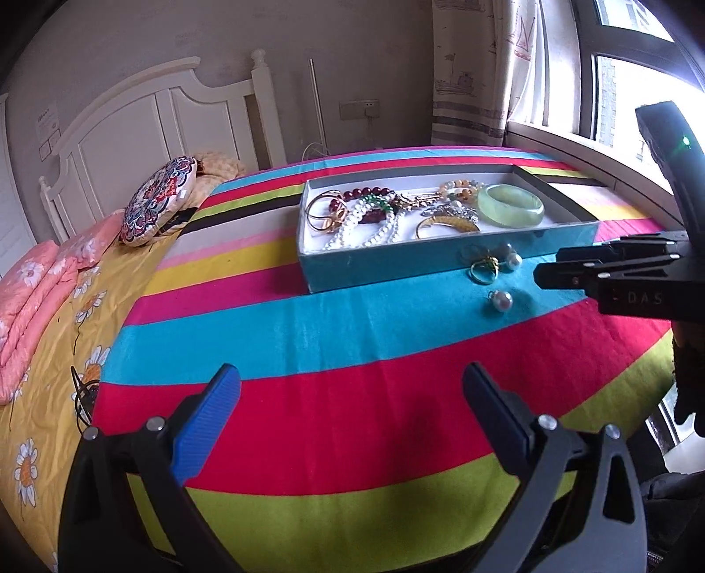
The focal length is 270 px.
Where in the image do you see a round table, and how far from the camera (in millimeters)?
(309,335), 169 millimeters

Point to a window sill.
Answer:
(573,146)

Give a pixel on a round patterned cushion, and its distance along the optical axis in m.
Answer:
(159, 201), 0.651 m

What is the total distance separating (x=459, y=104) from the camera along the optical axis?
745mm

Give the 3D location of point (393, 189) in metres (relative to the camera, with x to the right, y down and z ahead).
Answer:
(0.052, -0.125, 0.319)

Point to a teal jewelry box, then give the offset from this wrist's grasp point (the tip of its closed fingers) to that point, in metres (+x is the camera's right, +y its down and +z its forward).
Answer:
(397,265), offset (0.033, -0.052, 0.059)

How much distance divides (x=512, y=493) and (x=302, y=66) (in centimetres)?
129.6

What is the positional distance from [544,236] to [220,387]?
0.251 meters

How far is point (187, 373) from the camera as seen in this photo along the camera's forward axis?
6.01 inches

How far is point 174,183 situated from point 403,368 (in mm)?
872

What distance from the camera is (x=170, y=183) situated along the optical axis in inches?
26.30

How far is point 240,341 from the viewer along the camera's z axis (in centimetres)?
17.1

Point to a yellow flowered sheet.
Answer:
(49,353)

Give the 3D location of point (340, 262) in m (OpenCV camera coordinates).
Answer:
(-0.007, -0.019, 0.182)

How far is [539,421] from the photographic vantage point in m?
0.063

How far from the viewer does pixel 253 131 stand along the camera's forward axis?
0.959 meters

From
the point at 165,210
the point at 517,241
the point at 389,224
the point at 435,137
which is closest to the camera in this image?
the point at 517,241

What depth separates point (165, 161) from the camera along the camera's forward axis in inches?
36.27

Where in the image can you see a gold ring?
(484, 270)

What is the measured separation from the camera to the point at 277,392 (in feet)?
0.459

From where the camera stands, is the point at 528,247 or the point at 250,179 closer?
the point at 528,247

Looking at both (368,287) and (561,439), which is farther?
(368,287)

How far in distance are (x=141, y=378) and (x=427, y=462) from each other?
19.7 centimetres
